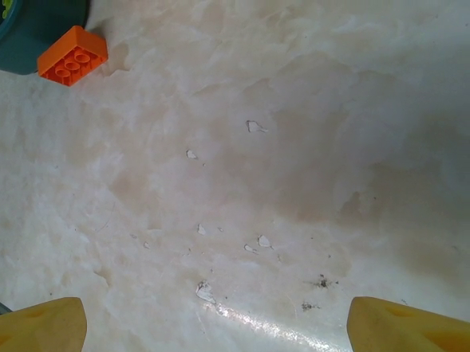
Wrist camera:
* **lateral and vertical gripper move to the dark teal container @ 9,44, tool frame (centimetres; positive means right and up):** (-18.7, 7.3)
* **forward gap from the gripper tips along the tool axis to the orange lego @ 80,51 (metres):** 0.229
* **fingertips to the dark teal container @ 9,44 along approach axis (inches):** 9.8
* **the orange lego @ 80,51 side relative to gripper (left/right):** left
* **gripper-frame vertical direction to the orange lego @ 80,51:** up
